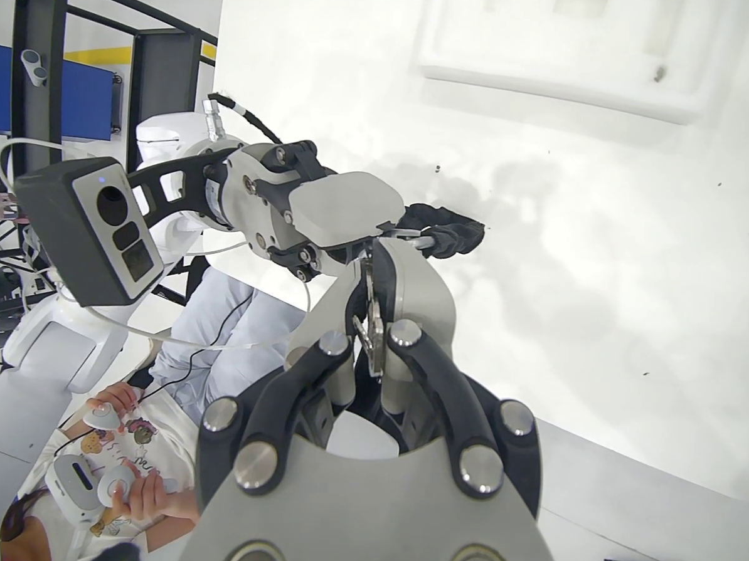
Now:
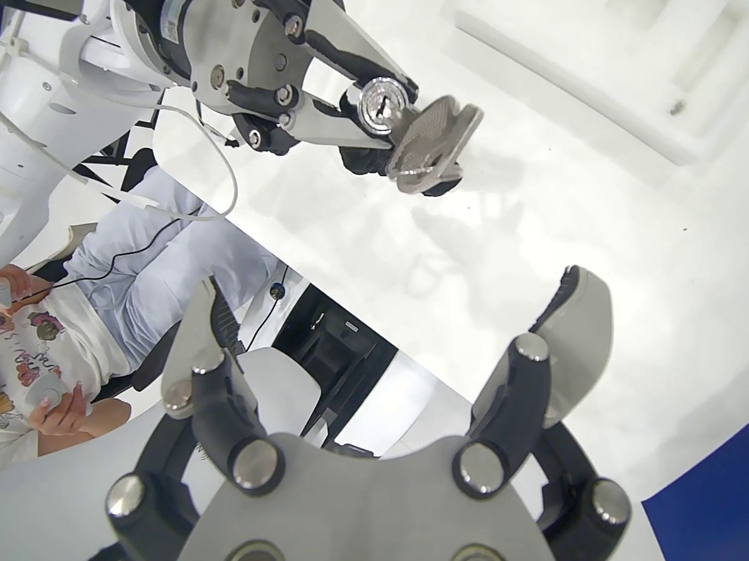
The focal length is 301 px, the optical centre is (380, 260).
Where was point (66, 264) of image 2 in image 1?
[151, 371]
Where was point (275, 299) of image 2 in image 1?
hidden
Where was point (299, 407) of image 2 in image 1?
hidden
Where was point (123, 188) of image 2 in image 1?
[188, 292]
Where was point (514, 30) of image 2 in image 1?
[476, 63]
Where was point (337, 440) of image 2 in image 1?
hidden
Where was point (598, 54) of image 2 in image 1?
[561, 55]
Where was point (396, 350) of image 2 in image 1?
hidden
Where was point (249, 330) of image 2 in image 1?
hidden
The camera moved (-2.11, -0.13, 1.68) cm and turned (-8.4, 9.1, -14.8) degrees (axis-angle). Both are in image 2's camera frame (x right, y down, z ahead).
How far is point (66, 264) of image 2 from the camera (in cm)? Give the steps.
In image 1: (151, 371)
Lens distortion: too large to triangulate
Depth ≈ 70.9 cm
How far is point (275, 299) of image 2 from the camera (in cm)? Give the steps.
In image 1: hidden, so can't triangulate
Depth ≈ 81.8 cm
